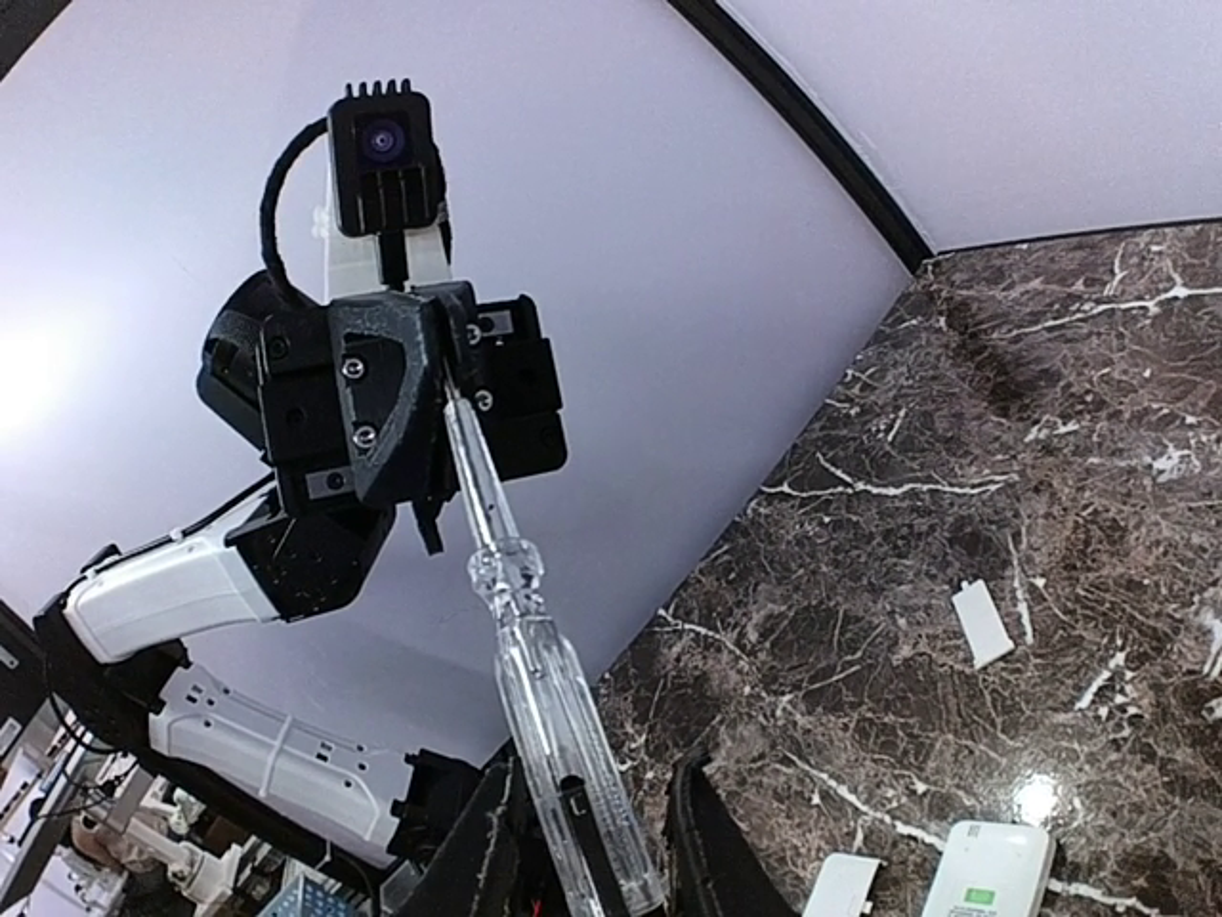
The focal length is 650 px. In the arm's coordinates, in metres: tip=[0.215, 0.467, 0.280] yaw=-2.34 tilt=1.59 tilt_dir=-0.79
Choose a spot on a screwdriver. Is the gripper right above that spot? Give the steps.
Screwdriver: pixel (545, 698)
Where the gripper would land: (595, 791)
Error right in the picture ≈ 0.003 m
Error up in the picture ≈ 0.010 m
Picture right, in the arm's axes = (cos(yaw), sin(yaw)) = (cos(-2.34), sin(-2.34)) = (-0.696, -0.718)
Picture up, in the arm's axes = (-sin(yaw), cos(yaw)) = (0.718, -0.696)
Move = error right × picture right + error up × picture up = 0.003 × (-0.696, -0.718) + 0.010 × (0.718, -0.696) = (0.005, -0.009) m
New position = tip + move = (0.215, 0.467) + (0.005, -0.009) = (0.220, 0.458) m
Distance to move = √(0.005² + (-0.009)²) = 0.010 m
Lined up (within 0.02 m)? 0.010 < 0.02, so yes
